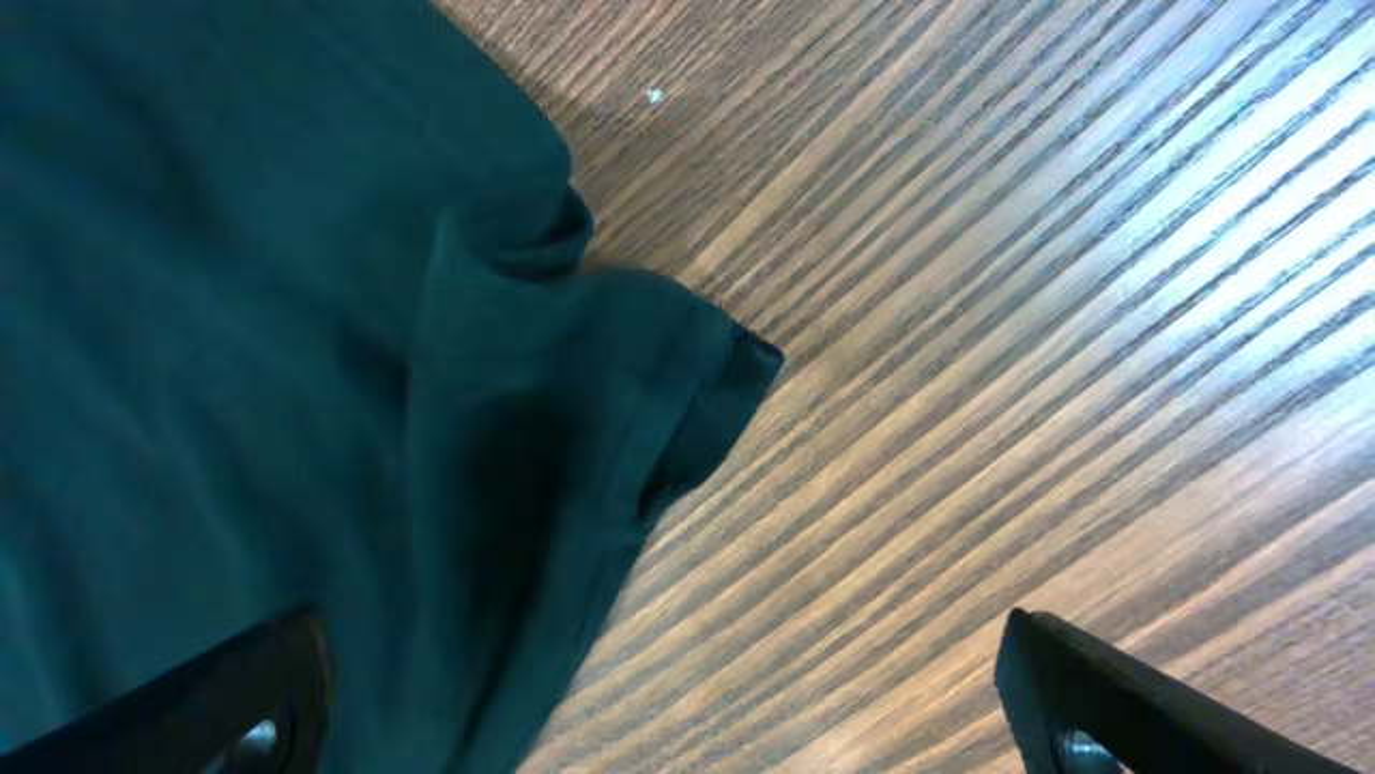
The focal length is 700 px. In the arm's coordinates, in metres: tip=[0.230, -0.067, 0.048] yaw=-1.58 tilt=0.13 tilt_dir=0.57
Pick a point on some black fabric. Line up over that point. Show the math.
Black fabric: at (355, 416)
Spot straight below the gripper: (701, 466)
Gap right in the image ≈ -0.078 m
Gap up in the image ≈ 0.007 m
Image right, in the arm's axes = (cos(yaw), sin(yaw)) = (cos(-1.58), sin(-1.58)) = (-0.009, -1.000)
Image up, in the arm's axes = (-sin(yaw), cos(yaw)) = (1.000, -0.009)
Move = gap right × image right + gap up × image up = -0.078 × (-0.009, -1.000) + 0.007 × (1.000, -0.009) = (0.008, 0.078) m
New position = tip + move = (0.230, -0.067) + (0.008, 0.078) = (0.238, 0.011) m
Length of the move = √(0.008² + 0.078²) = 0.078 m
Lined up before the move (within 0.02 m)? 0.078 ≥ 0.02, so no
